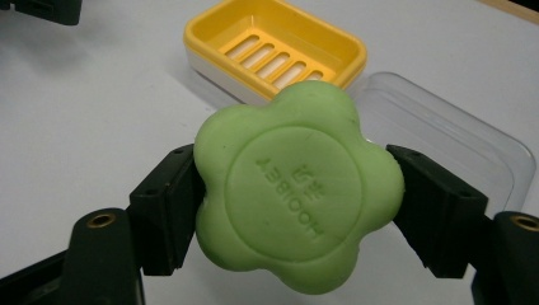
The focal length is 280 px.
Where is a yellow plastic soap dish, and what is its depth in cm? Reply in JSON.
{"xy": [262, 47], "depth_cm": 24.8}
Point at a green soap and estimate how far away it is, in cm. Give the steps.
Pixel: (304, 182)
Opposite edges: (208, 189), (404, 185)
Size in pixels = √((404 − 208)² + (189 − 185)²) = 196 px
Actual size ≈ 5.4 cm
Depth = focal length × actual size / size in pixels = 280 × 5.4 / 196 = 7.7 cm
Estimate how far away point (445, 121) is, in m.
0.224
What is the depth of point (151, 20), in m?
0.273
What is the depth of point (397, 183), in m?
0.076
